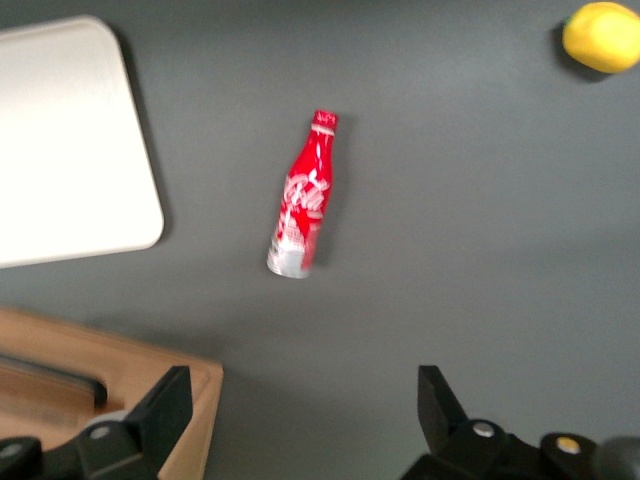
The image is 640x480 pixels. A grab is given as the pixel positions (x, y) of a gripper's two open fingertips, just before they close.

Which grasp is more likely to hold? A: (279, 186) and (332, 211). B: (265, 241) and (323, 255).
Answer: A

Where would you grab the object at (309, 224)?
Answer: [[277, 186], [337, 202]]

